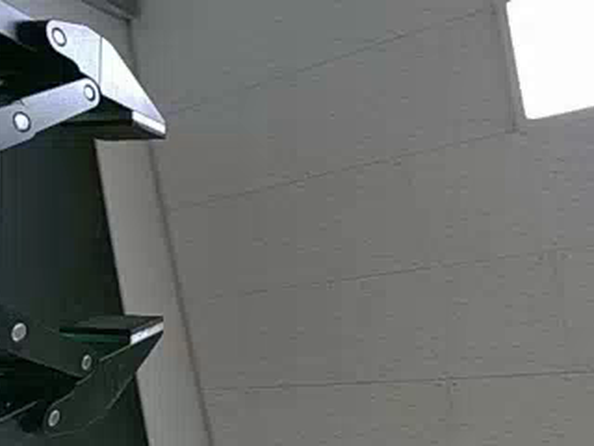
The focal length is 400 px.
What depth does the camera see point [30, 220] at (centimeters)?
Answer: 91.5 centimeters
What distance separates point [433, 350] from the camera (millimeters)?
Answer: 1015 millimeters
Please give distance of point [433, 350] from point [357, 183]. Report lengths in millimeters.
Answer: 483 millimeters
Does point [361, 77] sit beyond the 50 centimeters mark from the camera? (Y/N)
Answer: Y
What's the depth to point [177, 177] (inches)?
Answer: 50.7 inches
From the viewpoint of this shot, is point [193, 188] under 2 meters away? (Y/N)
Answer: Y
